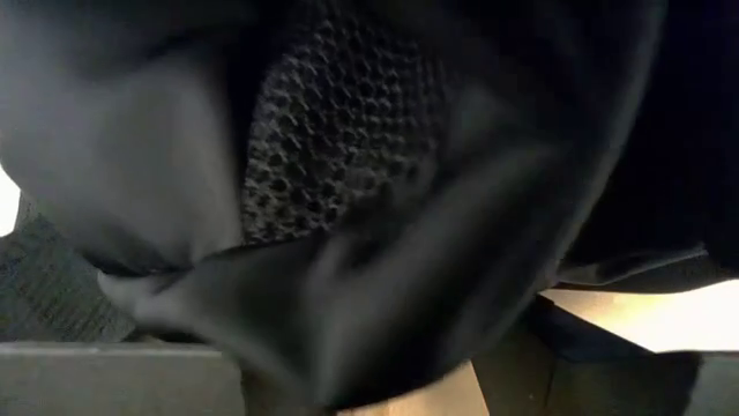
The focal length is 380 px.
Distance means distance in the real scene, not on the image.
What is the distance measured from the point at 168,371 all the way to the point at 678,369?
4.9 cm

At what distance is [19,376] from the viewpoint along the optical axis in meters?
0.035

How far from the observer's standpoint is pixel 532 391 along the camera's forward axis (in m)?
0.063

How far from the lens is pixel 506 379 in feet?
0.236

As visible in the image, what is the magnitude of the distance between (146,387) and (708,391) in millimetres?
54

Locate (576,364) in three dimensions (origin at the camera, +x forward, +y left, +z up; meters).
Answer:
(0.051, -0.028, -0.021)

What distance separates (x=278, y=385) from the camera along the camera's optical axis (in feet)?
0.145

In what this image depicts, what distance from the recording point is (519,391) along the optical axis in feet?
0.222

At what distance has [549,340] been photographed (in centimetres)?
6.0

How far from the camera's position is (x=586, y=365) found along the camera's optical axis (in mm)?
50

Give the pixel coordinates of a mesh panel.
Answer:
[345, 138]

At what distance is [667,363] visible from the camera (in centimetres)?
3.7

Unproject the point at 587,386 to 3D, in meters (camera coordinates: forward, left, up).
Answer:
(0.049, -0.028, -0.023)
